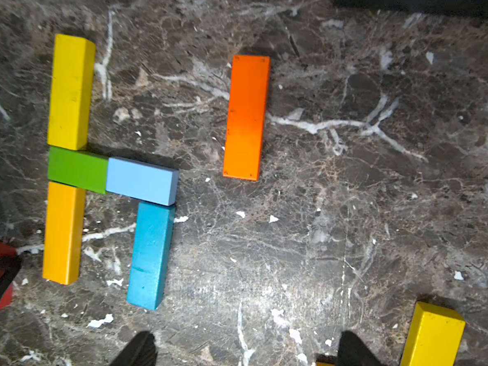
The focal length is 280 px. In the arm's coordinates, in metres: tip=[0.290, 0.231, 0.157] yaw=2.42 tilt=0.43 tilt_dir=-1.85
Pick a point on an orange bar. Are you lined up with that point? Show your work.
Orange bar: pixel (245, 117)
Where the gripper would land: (277, 232)
Offset right in the picture ≈ -0.025 m
Offset up in the picture ≈ 0.089 m
Picture right, in the arm's axes = (cos(yaw), sin(yaw)) = (cos(2.42), sin(2.42)) = (-0.751, 0.661)
Picture up, in the arm's axes = (-sin(yaw), cos(yaw)) = (-0.661, -0.751)
Move = offset right × picture right + offset up × picture up = -0.025 × (-0.751, 0.661) + 0.089 × (-0.661, -0.751) = (-0.040, -0.083) m
Target = tip + move = (0.290, 0.231) + (-0.040, -0.083) = (0.250, 0.148) m
Length of the move = √((-0.040)² + (-0.083)²) = 0.092 m
Lined up (within 0.02 m)? 0.092 ≥ 0.02, so no
